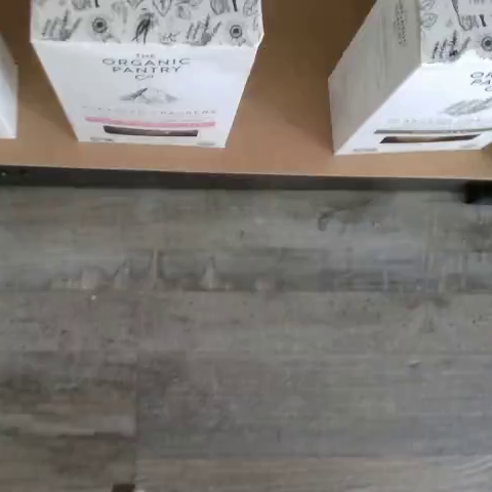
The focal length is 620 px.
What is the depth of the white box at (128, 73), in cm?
36.1
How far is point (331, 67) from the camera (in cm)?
51.8
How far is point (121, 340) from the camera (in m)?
0.549
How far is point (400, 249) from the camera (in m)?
0.572
